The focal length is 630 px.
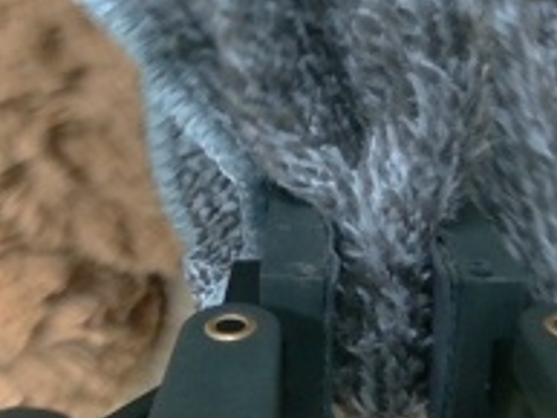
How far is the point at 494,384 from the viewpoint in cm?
7.8

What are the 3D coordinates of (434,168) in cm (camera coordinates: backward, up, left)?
(-9.0, 0.6, -2.3)

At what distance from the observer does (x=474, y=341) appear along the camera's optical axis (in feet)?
0.256

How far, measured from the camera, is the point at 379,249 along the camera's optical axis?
89 millimetres

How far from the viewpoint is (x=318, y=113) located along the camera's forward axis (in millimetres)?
93

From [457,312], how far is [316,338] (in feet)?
0.059

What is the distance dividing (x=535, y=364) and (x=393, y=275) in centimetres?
2.6

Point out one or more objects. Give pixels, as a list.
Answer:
- grey knit garment (393, 59)

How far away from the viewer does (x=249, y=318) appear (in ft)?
0.238

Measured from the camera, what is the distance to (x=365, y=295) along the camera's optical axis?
0.089 metres

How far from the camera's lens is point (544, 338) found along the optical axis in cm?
6.8

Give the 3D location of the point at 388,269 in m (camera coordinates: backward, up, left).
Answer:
(-0.088, -0.008, -0.016)

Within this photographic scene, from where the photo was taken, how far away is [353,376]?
0.090 m
